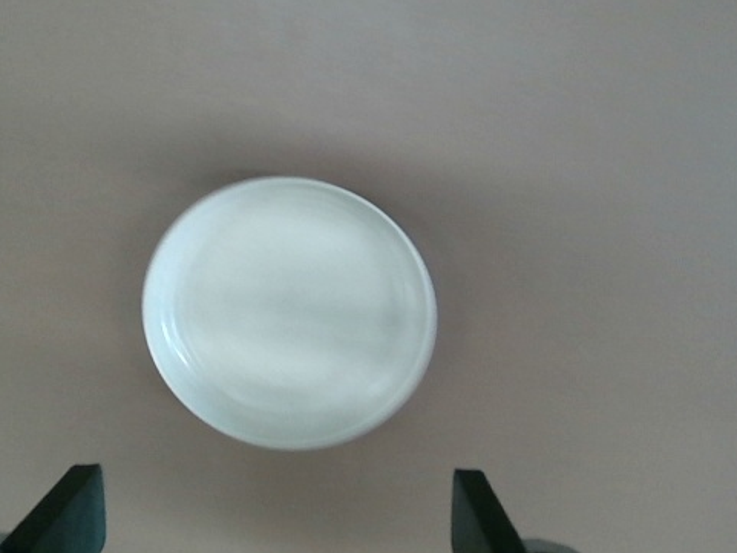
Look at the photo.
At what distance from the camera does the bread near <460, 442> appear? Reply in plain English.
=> The camera can't see the bread from here.
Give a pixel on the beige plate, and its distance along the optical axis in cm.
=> <288, 313>, 43 cm
